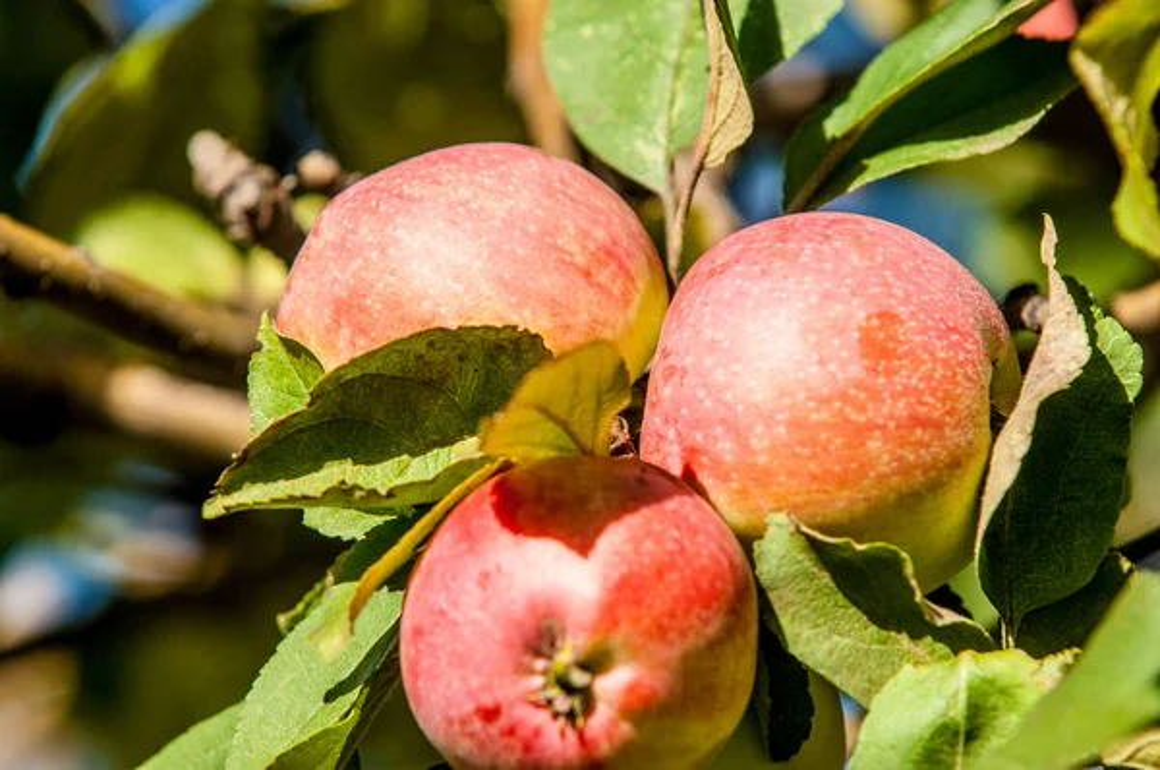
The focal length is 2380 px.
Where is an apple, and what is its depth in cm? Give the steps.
Location: (474, 256)
Opposite edges: (296, 260), (656, 256)
Size in the image = sqrt((656 - 296)**2 + (260 - 256)**2) = 360 px
Real size ~ 6.4 cm
Distance from the camera = focal length * real size / size in the image = 2380 * 6.4 / 360 = 42.3 cm
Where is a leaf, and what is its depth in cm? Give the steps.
Location: (1060, 459)
Opposite edges: (1017, 633), (1048, 219)
Size in the image = sqrt((1048 - 1017)**2 + (633 - 219)**2) = 415 px
Real size ~ 7.3 cm
Distance from the camera = focal length * real size / size in the image = 2380 * 7.3 / 415 = 41.9 cm
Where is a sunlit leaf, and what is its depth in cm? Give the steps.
Location: (853, 608)
Opposite edges: (754, 552), (990, 649)
Size in the image = sqrt((990 - 754)**2 + (649 - 552)**2) = 255 px
Real size ~ 4.2 cm
Distance from the camera = focal length * real size / size in the image = 2380 * 4.2 / 255 = 39.2 cm
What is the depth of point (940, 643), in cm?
39.4
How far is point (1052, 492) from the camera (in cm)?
41.9
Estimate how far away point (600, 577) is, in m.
0.37
